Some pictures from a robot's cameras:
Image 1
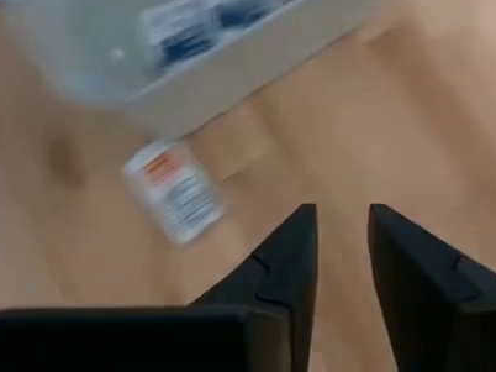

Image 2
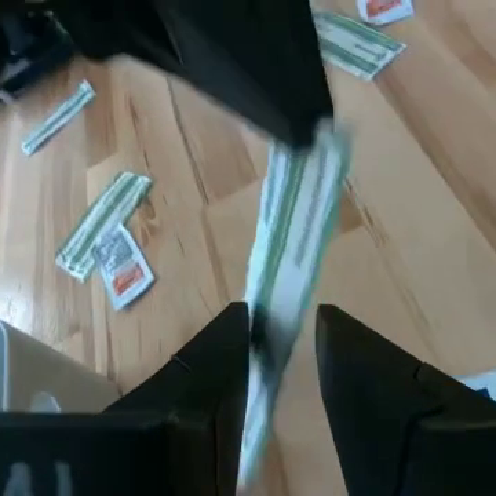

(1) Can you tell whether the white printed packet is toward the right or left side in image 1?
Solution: left
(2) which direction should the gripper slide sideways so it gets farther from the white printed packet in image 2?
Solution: right
